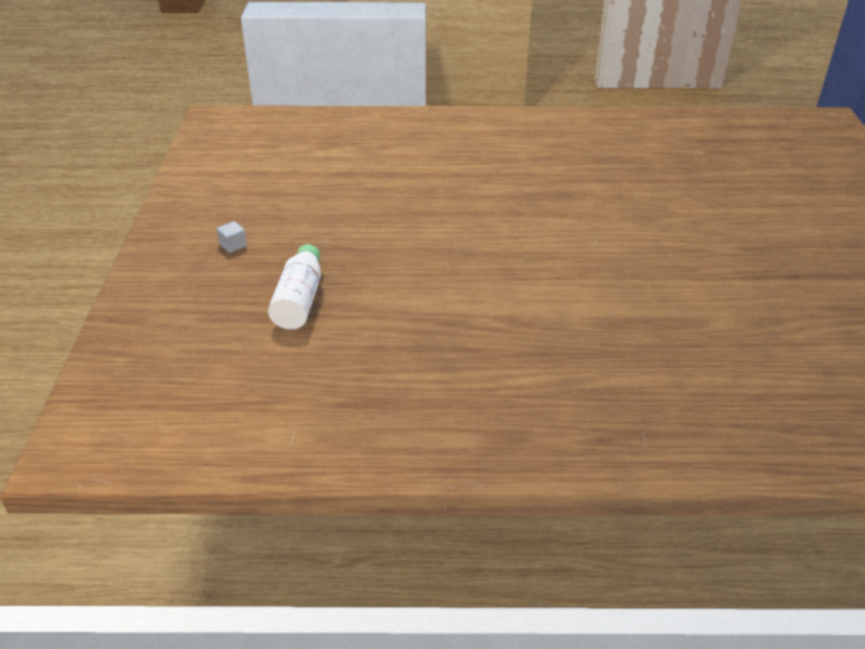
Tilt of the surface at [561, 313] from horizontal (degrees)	0
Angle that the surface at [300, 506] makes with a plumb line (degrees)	0
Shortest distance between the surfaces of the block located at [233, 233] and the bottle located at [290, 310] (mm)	92
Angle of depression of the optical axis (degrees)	39
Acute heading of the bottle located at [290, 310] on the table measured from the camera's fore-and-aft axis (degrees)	6
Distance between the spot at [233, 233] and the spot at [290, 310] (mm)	193
